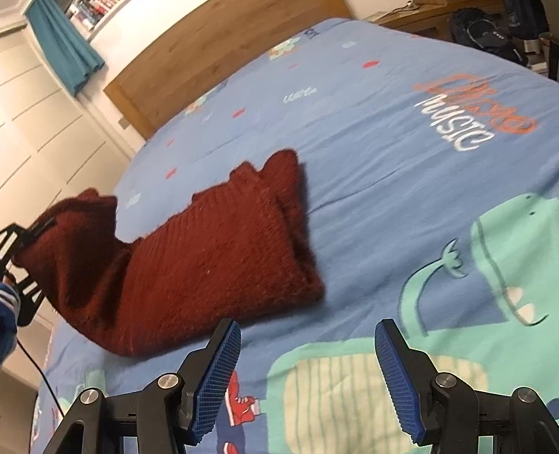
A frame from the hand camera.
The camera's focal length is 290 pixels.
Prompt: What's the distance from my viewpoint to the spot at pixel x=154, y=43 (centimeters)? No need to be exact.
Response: 141 centimeters

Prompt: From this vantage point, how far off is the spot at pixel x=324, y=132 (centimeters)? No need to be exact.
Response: 40 centimeters

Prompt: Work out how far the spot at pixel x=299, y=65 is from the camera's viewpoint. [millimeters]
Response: 835 millimeters

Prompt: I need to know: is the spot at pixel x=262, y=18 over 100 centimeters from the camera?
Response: yes

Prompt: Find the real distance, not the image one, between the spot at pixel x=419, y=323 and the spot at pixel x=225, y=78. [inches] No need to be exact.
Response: 70 inches

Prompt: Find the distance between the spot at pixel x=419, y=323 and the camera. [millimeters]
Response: 157 millimeters

